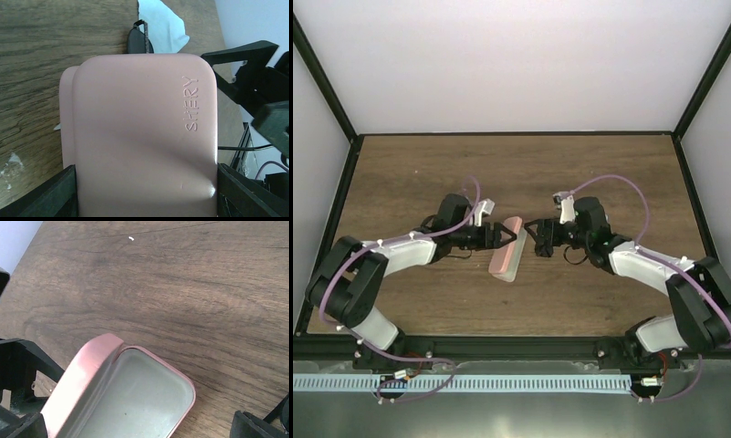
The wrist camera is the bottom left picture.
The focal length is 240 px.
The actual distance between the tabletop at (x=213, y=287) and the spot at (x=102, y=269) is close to 19 centimetres.
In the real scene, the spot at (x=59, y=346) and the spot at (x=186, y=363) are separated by 20 centimetres, point to point.
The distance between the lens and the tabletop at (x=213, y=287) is 24 centimetres.
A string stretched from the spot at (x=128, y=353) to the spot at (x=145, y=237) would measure 24 centimetres.
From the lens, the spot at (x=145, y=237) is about 34 centimetres away.
